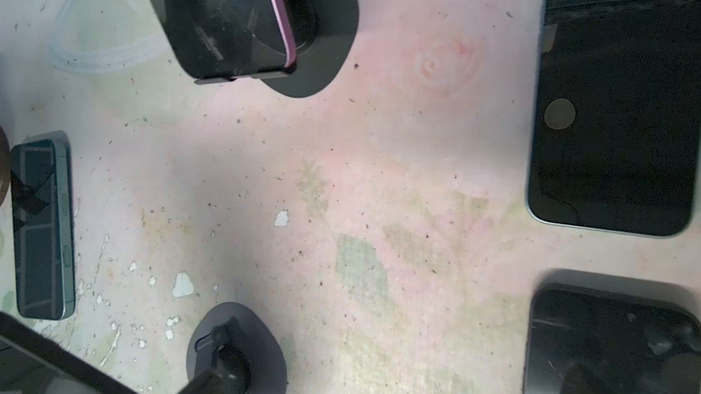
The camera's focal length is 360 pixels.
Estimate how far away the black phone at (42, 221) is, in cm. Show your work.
Real size ≈ 14.6 cm
Edge pixels: (39, 139), (46, 318)
Apparent size = √((46 − 39)² + (318 − 139)²) = 179 px
Distance = focal length × real size ÷ apparent size = 360 × 14.6 ÷ 179 = 29.4 cm
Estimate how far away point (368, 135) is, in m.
0.222
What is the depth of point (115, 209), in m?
0.298
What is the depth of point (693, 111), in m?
0.162
